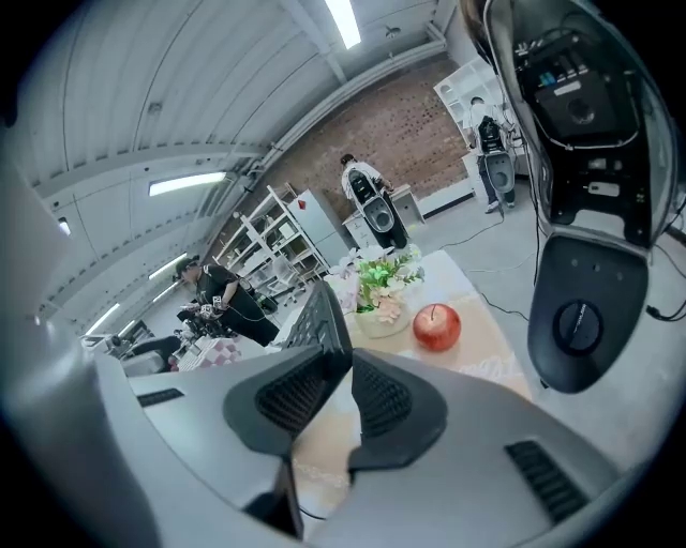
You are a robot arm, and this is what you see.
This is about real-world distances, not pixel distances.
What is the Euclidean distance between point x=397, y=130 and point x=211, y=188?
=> 3.52 meters
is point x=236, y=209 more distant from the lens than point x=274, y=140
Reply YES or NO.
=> YES
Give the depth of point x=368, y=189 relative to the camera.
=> 1.89 meters
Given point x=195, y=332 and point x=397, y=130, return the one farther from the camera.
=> Point x=195, y=332
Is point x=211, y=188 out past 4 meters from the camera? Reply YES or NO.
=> NO
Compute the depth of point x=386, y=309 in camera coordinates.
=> 0.30 meters
